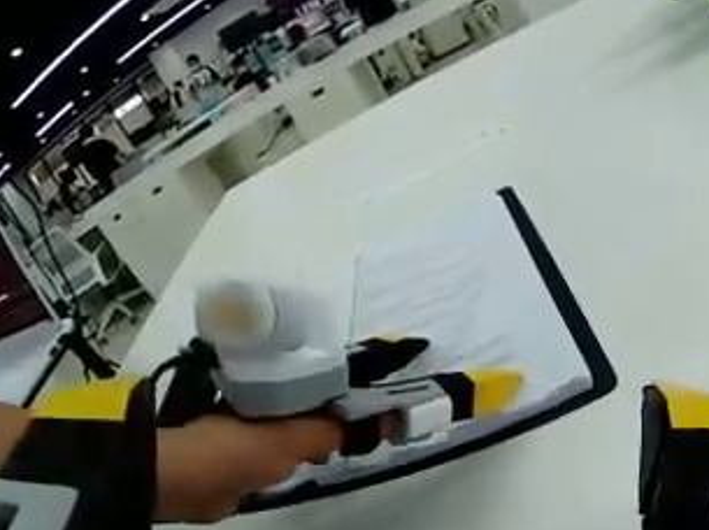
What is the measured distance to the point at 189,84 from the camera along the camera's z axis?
5.482m

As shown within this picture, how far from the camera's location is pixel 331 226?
0.740 metres

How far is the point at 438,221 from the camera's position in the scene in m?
0.571

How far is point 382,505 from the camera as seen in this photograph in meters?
0.310

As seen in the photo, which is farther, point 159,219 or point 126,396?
point 159,219

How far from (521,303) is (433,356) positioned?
8.2 cm

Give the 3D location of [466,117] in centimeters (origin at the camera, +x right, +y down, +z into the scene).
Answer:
(19.2, -25.1, 80.1)

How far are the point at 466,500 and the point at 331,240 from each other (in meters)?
0.474

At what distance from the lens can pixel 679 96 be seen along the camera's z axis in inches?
18.40

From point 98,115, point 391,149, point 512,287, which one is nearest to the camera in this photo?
point 512,287

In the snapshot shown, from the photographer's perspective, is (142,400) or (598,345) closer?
(142,400)

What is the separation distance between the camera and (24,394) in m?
0.525

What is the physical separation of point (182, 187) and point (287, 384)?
8.910 feet

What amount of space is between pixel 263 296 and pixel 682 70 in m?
0.607

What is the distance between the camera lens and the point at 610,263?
35.9 cm

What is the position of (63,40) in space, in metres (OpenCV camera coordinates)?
(-3.451, -2.410, 4.539)

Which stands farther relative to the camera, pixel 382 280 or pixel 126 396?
pixel 382 280

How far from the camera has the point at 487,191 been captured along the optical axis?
56.3 centimetres

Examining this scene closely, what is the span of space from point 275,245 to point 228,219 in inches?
13.50

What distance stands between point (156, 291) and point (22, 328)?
2503 mm

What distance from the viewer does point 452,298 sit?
0.433 meters

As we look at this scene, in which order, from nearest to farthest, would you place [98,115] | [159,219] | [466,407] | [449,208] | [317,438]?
[317,438]
[466,407]
[449,208]
[159,219]
[98,115]

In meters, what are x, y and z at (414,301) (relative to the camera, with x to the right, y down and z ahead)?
(0.056, 0.035, 0.462)
